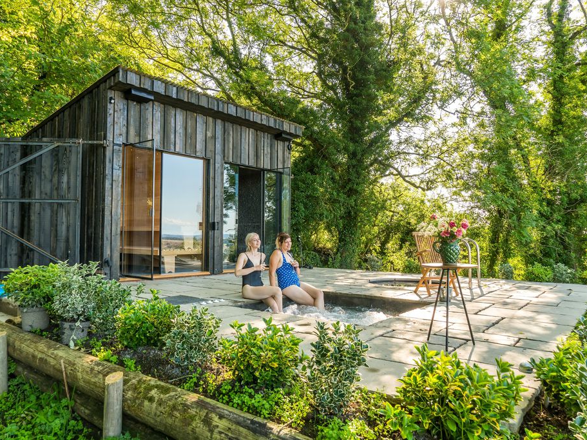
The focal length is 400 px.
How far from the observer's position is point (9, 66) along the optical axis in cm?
912

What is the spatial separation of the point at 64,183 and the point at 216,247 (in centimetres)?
266

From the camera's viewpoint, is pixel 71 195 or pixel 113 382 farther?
pixel 71 195

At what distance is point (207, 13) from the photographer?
12.5 meters

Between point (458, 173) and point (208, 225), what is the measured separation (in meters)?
8.36

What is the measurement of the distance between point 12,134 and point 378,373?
11.6 metres

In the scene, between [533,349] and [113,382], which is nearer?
[113,382]

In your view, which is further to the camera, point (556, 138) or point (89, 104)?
point (556, 138)

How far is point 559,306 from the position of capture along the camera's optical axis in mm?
4471

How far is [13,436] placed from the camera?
263 centimetres

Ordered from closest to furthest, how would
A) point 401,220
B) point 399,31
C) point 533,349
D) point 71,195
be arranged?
1. point 533,349
2. point 71,195
3. point 399,31
4. point 401,220

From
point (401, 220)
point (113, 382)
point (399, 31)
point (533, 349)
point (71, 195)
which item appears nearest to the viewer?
point (113, 382)

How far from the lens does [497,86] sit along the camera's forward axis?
11451 millimetres

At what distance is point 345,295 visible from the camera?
5426mm

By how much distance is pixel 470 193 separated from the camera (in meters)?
12.2

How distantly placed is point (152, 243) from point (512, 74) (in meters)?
11.1

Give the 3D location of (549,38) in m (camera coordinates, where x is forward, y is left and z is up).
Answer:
(13.25, -8.52, 6.03)

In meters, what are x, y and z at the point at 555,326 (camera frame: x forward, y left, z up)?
(3.45, -2.26, -0.93)

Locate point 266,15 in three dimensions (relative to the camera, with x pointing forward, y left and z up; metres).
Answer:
(12.32, 0.83, 6.30)

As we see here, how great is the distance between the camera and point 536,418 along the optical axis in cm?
194

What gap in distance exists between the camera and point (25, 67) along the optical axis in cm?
995

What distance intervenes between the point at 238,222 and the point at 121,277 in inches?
102

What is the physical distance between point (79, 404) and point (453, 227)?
294cm
